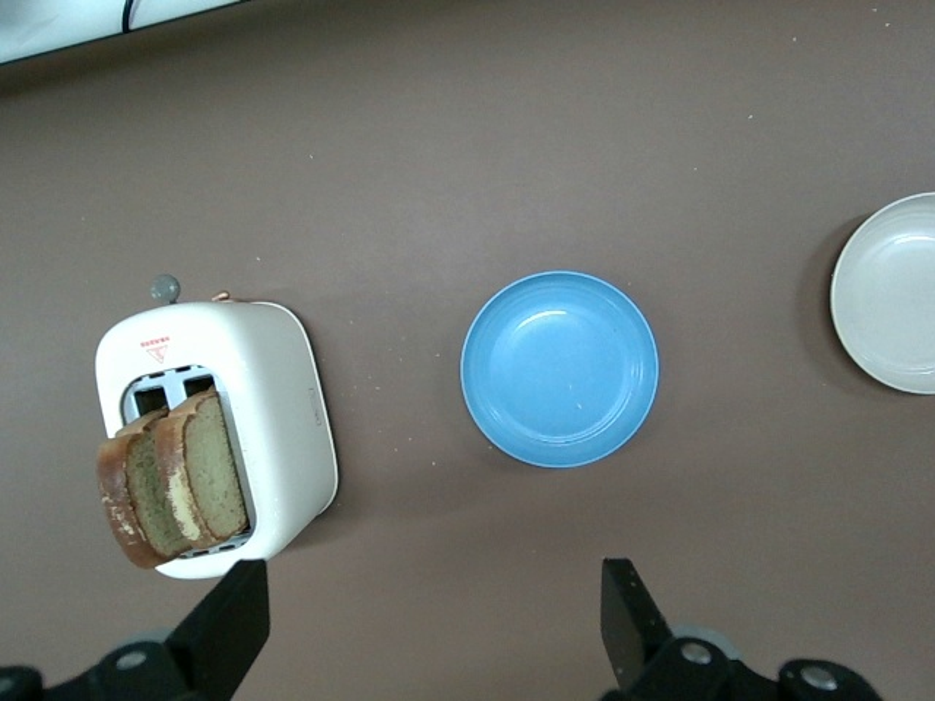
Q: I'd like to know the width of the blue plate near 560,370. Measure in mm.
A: 200 millimetres
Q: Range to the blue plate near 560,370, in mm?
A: 587 millimetres
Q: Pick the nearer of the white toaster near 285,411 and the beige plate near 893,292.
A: The white toaster
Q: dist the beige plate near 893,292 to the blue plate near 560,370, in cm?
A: 34.6 centimetres
